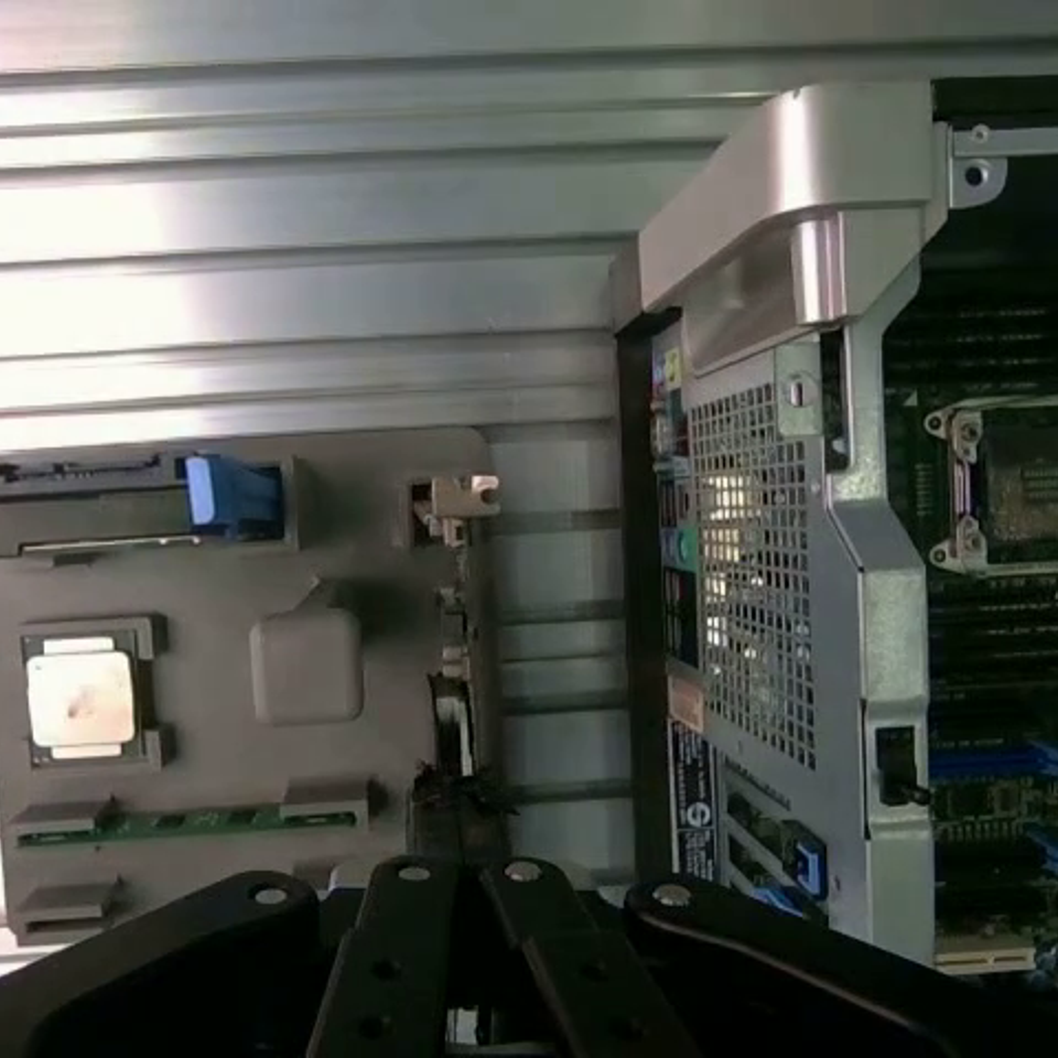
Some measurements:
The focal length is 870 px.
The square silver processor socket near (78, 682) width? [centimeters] About 4.2 centimeters across.
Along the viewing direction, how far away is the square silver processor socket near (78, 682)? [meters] Approximately 0.352 meters.
